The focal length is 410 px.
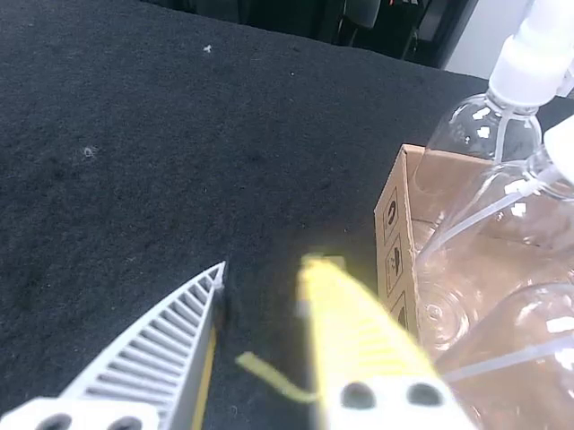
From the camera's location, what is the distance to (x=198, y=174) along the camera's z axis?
265 millimetres

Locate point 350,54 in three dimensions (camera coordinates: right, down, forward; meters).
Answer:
(0.073, -0.155, 0.405)

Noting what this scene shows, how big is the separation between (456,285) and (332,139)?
0.140 m

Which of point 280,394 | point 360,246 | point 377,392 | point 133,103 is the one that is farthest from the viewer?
point 133,103

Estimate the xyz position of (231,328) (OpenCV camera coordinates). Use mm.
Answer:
(-21, 56, 195)

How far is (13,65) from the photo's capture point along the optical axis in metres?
0.322

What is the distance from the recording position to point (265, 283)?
0.705 feet

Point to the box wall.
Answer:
[395, 235]

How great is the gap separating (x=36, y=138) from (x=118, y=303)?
14.2cm

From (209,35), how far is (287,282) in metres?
0.284

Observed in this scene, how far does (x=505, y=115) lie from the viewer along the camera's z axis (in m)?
0.155

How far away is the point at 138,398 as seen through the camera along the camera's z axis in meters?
0.078

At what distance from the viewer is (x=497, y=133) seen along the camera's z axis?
16.2 cm

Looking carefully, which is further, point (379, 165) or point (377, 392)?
point (379, 165)

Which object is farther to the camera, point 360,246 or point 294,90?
point 294,90

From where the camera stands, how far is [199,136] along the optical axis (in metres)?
0.291

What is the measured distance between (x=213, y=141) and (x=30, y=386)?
18.1 centimetres

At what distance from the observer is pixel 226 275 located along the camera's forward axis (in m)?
0.215
